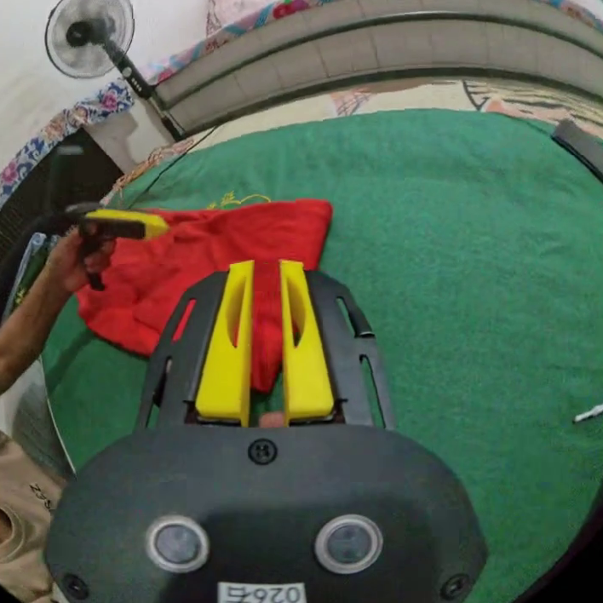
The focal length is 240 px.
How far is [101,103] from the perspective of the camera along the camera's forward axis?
762mm

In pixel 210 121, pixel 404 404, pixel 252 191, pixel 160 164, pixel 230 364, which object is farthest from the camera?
pixel 210 121

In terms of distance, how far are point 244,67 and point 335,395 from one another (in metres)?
1.429

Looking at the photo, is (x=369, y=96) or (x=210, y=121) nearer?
(x=369, y=96)

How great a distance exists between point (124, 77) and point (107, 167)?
54.4 cm

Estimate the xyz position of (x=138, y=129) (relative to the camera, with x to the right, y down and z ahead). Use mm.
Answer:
(-1074, -1134, 1079)

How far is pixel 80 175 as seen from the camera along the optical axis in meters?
0.834

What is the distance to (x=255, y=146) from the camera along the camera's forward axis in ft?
1.528

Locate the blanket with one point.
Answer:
(456,238)

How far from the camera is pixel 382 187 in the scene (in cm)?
28.7

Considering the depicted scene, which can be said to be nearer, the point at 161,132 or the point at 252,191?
the point at 252,191

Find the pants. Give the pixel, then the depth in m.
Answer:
[216, 255], 0.334 m

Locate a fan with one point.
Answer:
(89,29)

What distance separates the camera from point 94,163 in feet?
2.892

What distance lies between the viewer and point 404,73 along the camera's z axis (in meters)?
0.664

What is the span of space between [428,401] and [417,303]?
3.41 inches

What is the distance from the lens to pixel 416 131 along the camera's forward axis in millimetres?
301

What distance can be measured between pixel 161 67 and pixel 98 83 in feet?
1.375

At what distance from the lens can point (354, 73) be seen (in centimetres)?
75.2

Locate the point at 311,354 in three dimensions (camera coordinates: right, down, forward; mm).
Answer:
(3, 17, 78)
